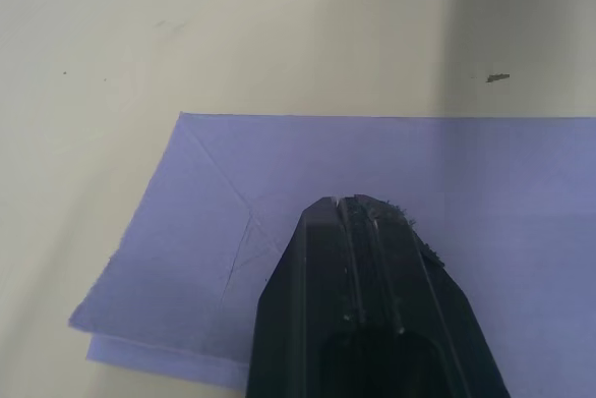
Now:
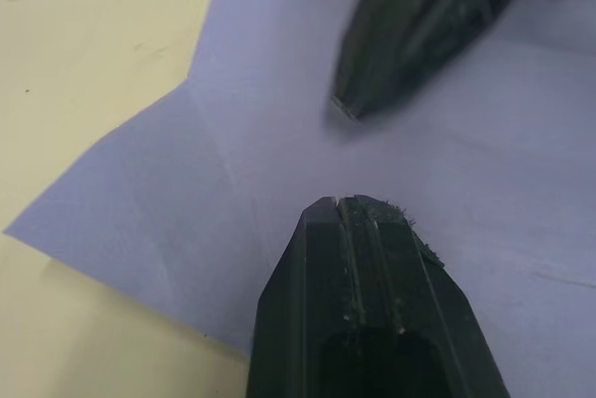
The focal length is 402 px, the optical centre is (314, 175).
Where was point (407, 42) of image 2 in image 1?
moved
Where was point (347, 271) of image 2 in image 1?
on the gripper
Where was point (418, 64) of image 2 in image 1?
moved
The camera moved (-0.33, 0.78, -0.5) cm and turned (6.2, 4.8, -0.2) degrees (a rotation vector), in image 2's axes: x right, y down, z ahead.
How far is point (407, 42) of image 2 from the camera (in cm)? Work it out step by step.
Same point in image 1: it moved, so can't triangulate
Estimated depth: about 9.1 cm
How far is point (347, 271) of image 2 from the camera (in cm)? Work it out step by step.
Same point in image 1: it moves with the camera, so can't triangulate
Estimated depth: about 6.2 cm
